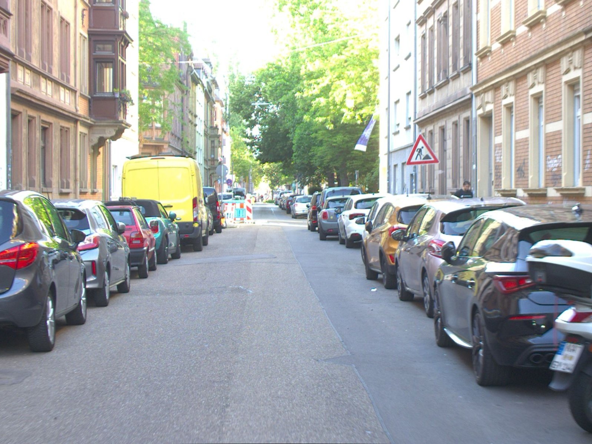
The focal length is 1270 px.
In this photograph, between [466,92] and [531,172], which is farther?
[466,92]

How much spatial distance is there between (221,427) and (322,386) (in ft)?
6.18

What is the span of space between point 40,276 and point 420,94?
40562mm

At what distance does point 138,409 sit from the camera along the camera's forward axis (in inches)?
370

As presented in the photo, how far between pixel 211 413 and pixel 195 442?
3.31 feet

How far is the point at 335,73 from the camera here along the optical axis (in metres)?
69.8

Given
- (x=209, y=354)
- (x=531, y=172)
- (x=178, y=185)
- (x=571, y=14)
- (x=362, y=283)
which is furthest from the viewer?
(x=178, y=185)

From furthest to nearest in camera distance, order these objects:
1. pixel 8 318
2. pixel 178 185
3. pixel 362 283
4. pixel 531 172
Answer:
pixel 178 185 > pixel 531 172 > pixel 362 283 > pixel 8 318

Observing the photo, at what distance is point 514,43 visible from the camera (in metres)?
30.0

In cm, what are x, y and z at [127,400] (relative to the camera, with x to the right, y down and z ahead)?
(-130, 137, 980)

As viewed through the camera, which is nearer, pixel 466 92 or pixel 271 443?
pixel 271 443

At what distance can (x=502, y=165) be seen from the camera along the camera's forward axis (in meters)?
33.6

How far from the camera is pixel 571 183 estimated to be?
2440cm

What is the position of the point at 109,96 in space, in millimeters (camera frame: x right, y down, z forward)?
(-6778, -4520, 45881)

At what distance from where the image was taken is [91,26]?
140 feet

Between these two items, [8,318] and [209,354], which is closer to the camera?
[8,318]

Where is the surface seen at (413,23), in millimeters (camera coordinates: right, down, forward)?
(4864, -8178, 52552)

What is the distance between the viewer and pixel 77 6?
40562mm

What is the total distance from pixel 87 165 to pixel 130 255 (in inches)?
971

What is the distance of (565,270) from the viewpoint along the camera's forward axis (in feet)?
25.7

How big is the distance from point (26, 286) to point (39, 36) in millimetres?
23818

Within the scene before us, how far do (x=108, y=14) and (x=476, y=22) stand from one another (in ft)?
51.0

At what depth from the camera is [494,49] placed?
32129 mm
